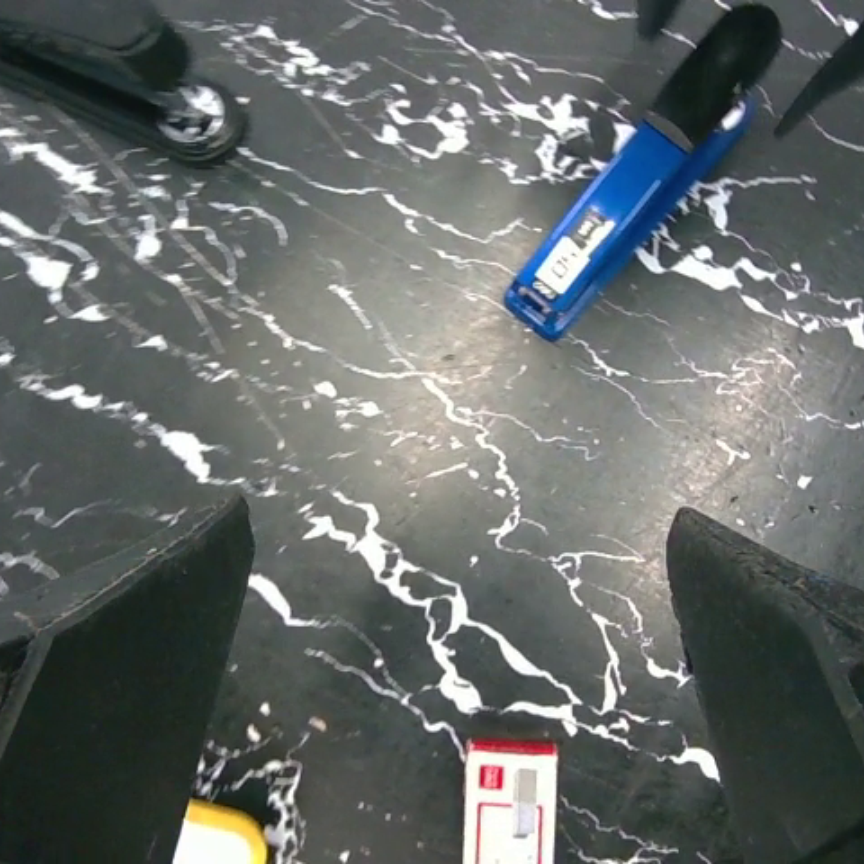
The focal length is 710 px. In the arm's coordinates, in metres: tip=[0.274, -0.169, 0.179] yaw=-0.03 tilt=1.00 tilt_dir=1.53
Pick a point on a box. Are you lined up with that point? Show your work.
Box: at (510, 774)
Where the gripper would land if lowered vertically: (458, 527)
Error right in the picture ≈ 0.022 m
Error up in the picture ≈ -0.101 m
Picture right, in the arm's axes = (cos(yaw), sin(yaw)) = (cos(-0.03), sin(-0.03)) = (1.000, -0.030)
Picture up, in the arm's axes = (-sin(yaw), cos(yaw)) = (0.030, 1.000)
Move = error right · picture right + error up · picture up = 0.022 · (1.000, -0.030) + (-0.101) · (0.030, 1.000) = (0.019, -0.102) m
Target = tip + move = (0.274, -0.169) + (0.019, -0.102) = (0.293, -0.271) m
Length of the move = √(0.019² + (-0.102)²) = 0.104 m
Lined up (within 0.02 m)? 0.104 ≥ 0.02, so no
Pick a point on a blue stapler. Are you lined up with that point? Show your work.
Blue stapler: at (699, 116)
Where the gripper would land if lowered vertically: (458, 527)
Error right in the picture ≈ 0.093 m
Error up in the picture ≈ 0.159 m
Picture right, in the arm's axes = (cos(yaw), sin(yaw)) = (cos(-0.03), sin(-0.03)) = (1.000, -0.030)
Picture up, in the arm's axes = (-sin(yaw), cos(yaw)) = (0.030, 1.000)
Move = error right · picture right + error up · picture up = 0.093 · (1.000, -0.030) + 0.159 · (0.030, 1.000) = (0.098, 0.156) m
Target = tip + move = (0.274, -0.169) + (0.098, 0.156) = (0.372, -0.013) m
Length of the move = √(0.098² + 0.156²) = 0.184 m
Lined up (within 0.02 m)? 0.184 ≥ 0.02, so no
